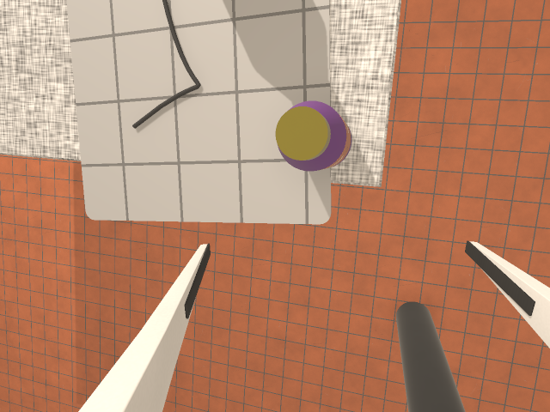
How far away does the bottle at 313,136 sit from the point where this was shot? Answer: About 20.7 centimetres.
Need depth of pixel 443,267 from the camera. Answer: About 96.6 centimetres.
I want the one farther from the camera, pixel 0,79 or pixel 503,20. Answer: Pixel 503,20.
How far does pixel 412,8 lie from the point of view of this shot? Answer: About 90.9 centimetres.
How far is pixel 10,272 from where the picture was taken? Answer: About 135.4 centimetres.
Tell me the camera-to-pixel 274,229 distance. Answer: About 107.2 centimetres.
